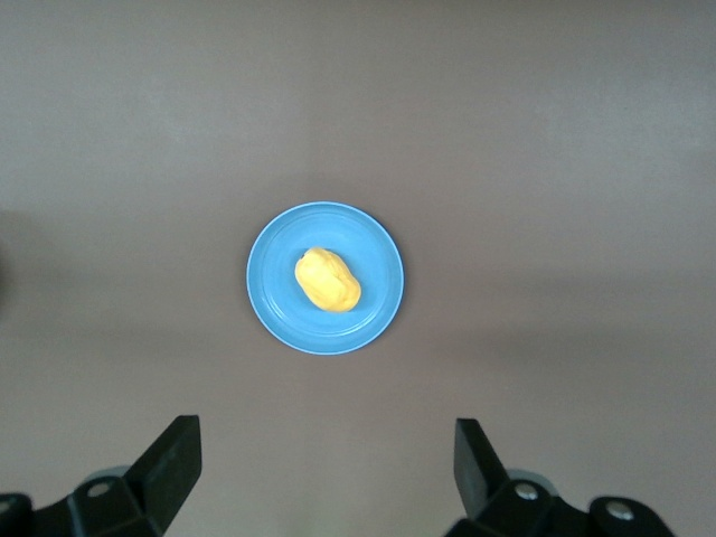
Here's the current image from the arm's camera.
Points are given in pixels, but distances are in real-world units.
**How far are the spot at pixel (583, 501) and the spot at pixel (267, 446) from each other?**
Best guess: 46 centimetres.

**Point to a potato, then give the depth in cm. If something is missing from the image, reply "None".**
(328, 281), 52 centimetres

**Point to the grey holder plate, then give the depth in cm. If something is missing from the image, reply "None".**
None

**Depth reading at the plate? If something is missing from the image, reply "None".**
57 centimetres from the camera.

